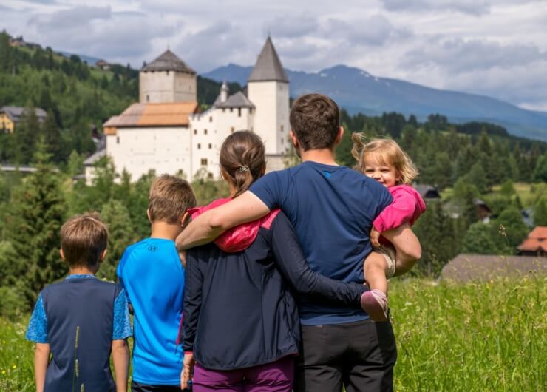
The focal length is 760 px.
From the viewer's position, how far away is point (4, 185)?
202ft

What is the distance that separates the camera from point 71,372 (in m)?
3.09

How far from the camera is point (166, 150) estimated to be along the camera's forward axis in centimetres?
6888

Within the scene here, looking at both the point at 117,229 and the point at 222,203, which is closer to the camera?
the point at 222,203

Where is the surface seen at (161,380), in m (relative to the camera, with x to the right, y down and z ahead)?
(-0.47, 0.77, 3.16)

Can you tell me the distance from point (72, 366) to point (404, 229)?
4.78 feet

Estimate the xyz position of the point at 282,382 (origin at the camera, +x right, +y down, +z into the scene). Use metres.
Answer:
(0.04, 0.71, 2.87)

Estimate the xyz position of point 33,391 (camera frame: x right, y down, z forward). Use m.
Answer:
(-1.36, 1.11, 4.30)

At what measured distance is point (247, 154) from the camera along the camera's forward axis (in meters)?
2.95

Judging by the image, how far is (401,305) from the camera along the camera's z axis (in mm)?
5570

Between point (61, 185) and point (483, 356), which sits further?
point (61, 185)

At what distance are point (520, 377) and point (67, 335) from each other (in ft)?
6.95

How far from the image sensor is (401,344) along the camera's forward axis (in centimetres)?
399

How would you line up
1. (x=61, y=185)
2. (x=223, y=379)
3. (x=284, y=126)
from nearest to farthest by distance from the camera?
(x=223, y=379)
(x=61, y=185)
(x=284, y=126)

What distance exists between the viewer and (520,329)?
4.04 meters

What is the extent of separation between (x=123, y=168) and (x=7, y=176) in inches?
409

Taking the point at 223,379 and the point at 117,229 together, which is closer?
the point at 223,379

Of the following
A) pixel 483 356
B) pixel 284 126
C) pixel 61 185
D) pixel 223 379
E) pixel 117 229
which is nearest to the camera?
pixel 223 379

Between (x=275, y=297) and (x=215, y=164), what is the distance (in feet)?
209

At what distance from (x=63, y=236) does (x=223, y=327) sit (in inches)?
30.4

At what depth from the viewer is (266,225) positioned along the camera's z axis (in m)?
2.90

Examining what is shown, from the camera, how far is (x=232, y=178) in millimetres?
3018

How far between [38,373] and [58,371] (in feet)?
0.32
